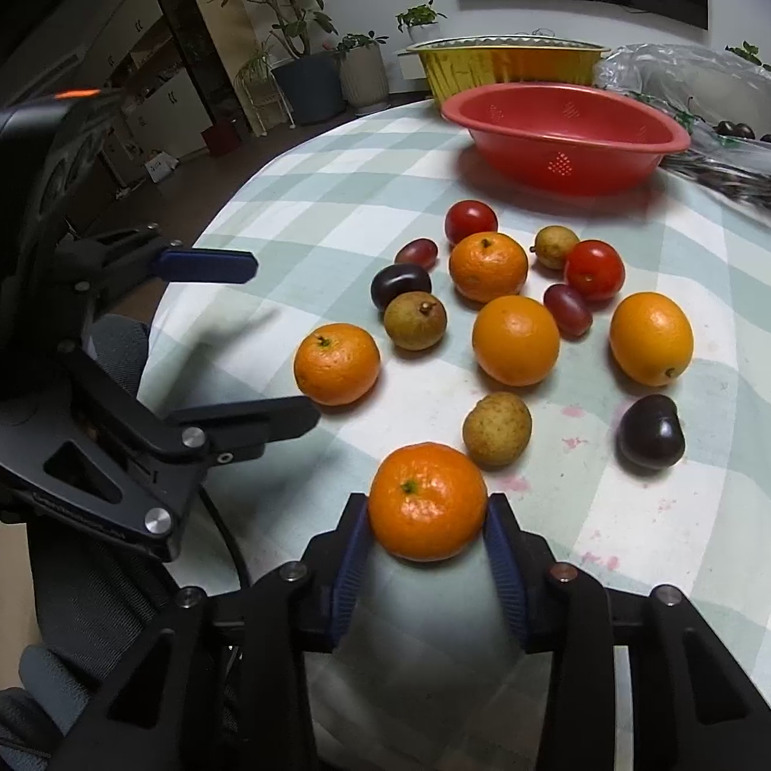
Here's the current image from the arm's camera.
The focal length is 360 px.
[request] If the robot must leave behind whichever item appears nearer the top of the photo, which of the large orange at pixel x=426, y=493 or the tangerine at pixel x=337, y=360 does it take?
[reply] the large orange
[request] If one arm comes in from the left edge of the photo and another from the right, which arm is farther from the red bowl at pixel x=578, y=140, right or left?
[reply] left
